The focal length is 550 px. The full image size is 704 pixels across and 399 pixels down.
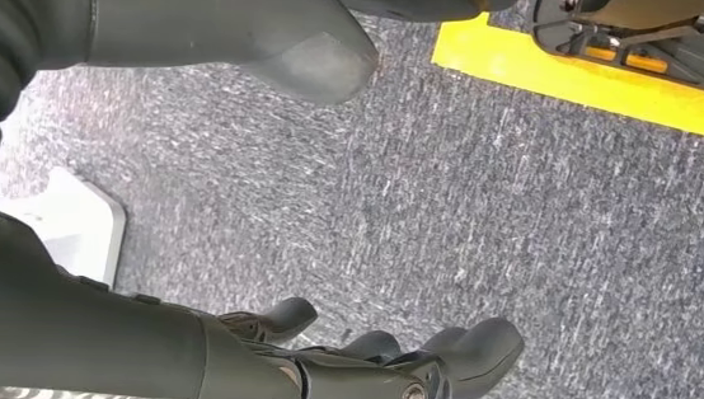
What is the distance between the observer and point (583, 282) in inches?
27.87

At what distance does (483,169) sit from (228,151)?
57.1 cm

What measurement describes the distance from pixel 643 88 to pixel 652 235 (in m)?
0.182

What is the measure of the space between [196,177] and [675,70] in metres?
0.937

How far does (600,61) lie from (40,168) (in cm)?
162.3

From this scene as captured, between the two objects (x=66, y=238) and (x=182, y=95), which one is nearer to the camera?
(x=182, y=95)

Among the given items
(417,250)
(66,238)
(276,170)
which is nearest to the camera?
(417,250)

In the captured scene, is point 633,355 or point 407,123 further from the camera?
point 407,123

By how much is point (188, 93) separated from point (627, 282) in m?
0.954

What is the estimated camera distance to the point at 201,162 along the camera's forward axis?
119.8 cm

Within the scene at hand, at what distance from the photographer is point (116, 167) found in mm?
1414

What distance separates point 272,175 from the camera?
1062 millimetres

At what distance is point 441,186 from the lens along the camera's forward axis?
83.5cm

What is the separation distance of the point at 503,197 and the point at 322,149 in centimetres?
35.2

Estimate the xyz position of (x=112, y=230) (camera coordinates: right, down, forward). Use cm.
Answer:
(-60.0, 7.8, 139.3)

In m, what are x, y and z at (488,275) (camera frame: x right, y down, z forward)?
(0.200, 0.110, 0.790)

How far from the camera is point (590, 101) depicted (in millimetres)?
697

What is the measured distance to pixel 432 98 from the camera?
0.838 metres

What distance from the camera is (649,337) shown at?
66.0 centimetres

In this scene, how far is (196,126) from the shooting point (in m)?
1.207

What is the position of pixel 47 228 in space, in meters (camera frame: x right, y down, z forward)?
(-0.861, 0.081, 1.574)

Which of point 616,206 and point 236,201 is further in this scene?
point 236,201

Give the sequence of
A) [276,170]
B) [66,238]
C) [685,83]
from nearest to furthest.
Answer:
[685,83] → [276,170] → [66,238]
